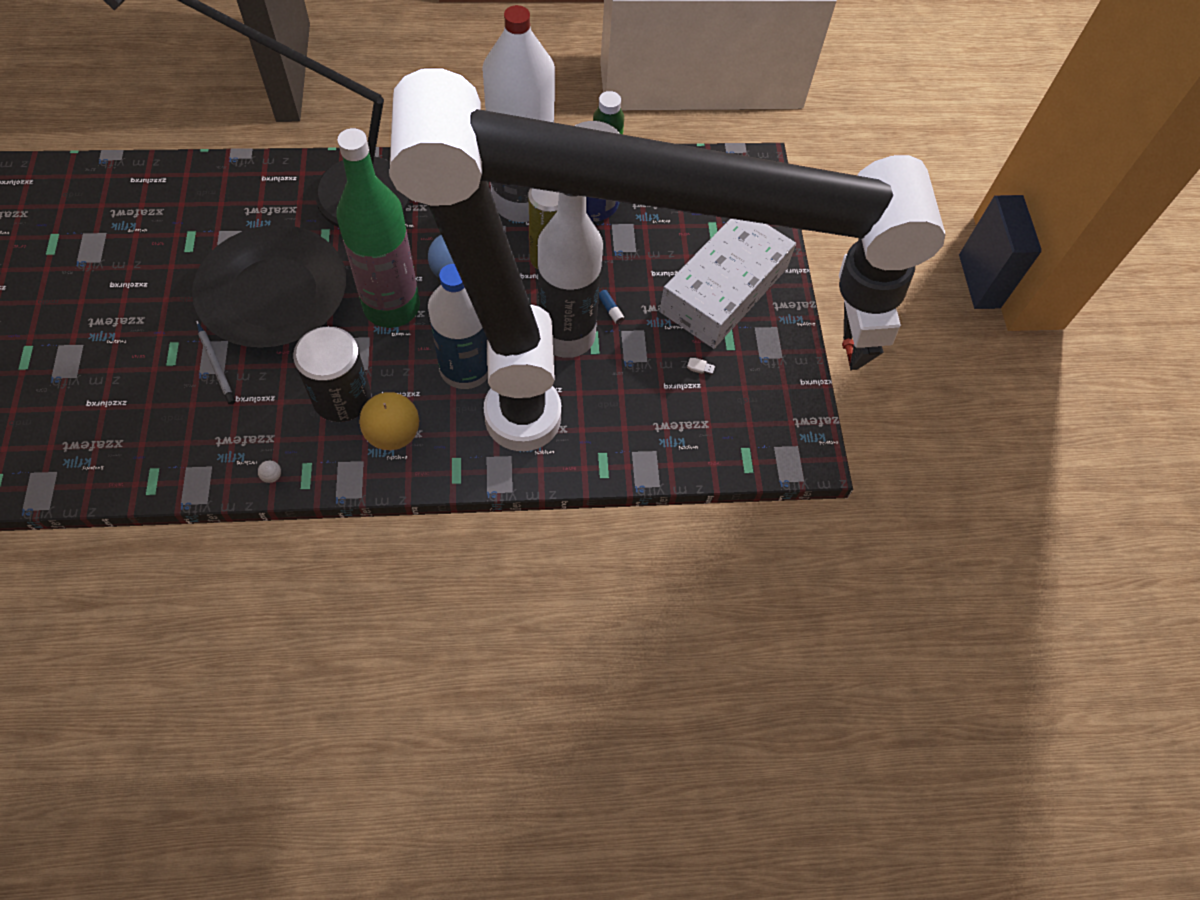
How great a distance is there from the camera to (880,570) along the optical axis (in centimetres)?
208.7

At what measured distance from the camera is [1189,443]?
2270 millimetres

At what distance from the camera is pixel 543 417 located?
1.201m

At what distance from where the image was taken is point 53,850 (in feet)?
5.776

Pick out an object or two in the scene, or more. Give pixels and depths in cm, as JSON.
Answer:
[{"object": "ball", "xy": [269, 471], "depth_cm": 116.1}, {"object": "plate", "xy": [269, 285], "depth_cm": 130.6}]

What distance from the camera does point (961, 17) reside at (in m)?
2.898

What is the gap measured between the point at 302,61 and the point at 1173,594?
199.6cm

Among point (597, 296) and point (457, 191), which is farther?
point (597, 296)

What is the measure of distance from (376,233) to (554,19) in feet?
6.413

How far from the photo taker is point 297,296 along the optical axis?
1301 mm

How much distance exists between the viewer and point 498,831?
71.38 inches

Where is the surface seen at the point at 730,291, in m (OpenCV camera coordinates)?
(0.171, -0.207, 1.275)

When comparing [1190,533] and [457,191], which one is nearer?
[457,191]

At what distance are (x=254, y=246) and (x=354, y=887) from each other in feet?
3.774

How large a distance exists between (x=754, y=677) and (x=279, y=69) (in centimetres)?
184.4

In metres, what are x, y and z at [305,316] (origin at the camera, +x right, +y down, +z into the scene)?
(-0.388, -0.176, 1.284)

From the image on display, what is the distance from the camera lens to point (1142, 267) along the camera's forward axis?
250.1 cm

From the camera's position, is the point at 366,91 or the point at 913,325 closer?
the point at 366,91
